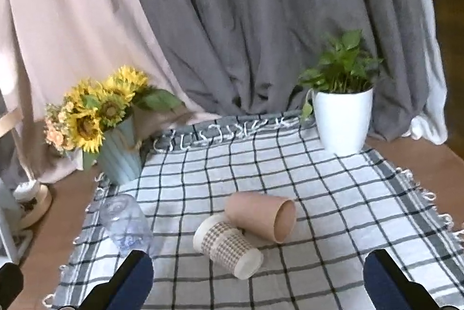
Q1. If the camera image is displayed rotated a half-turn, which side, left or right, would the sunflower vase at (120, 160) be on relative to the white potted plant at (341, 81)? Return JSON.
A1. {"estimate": "right"}

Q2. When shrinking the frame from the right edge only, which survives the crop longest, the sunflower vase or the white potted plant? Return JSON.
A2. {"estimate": "the sunflower vase"}

